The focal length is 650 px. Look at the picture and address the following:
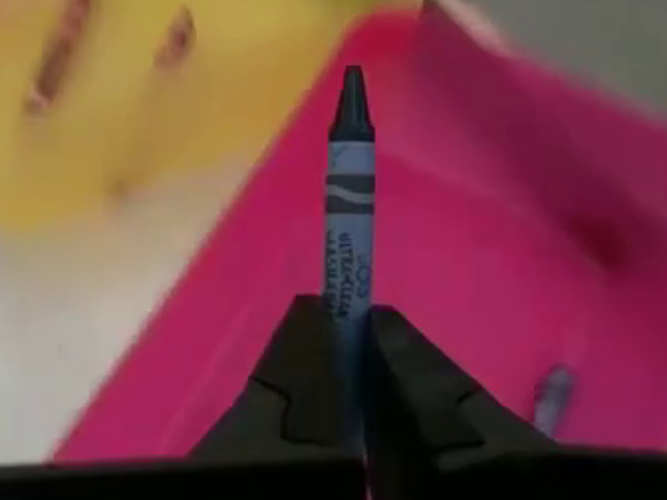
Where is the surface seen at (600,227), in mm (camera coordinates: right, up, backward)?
(96, 9, -240)

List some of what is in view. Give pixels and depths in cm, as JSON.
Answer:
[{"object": "red tray", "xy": [517, 245], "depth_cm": 24.5}, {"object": "blue crayon", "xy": [348, 225], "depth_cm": 10.3}]

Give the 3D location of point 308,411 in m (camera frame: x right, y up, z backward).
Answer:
(-0.003, -0.017, -0.068)

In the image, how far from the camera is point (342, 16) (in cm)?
30.7

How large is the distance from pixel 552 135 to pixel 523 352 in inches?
3.06

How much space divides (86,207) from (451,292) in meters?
0.151

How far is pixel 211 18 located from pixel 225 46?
0.016 metres

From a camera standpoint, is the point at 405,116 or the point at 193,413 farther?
the point at 405,116

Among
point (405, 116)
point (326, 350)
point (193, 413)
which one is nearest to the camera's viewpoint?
point (326, 350)

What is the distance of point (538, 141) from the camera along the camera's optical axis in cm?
23.8

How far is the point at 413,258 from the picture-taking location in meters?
0.236

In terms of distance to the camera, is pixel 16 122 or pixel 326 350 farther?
pixel 16 122

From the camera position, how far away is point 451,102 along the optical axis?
0.807 feet

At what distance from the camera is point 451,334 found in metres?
0.224

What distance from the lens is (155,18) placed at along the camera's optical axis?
0.294 meters

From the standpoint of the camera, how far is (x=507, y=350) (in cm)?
22.5

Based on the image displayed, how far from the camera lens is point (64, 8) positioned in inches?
11.09

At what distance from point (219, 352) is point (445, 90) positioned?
0.128 m
